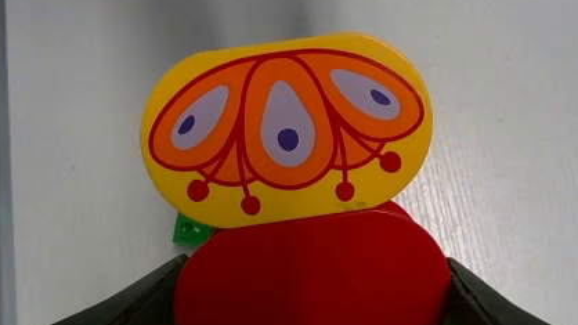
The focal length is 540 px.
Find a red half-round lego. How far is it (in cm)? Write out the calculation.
Location: (292, 304)
Edge pixels: (175, 323), (448, 285)
Span in pixels = √((448 − 175)² + (323 − 285)²) = 276 px
Actual span ≈ 6.2 cm
Distance from the camera = focal length × actual span / span in pixels = 540 × 6.2 / 276 = 12.1 cm
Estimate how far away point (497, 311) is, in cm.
10.4
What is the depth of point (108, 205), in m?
0.312
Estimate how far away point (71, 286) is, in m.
0.302
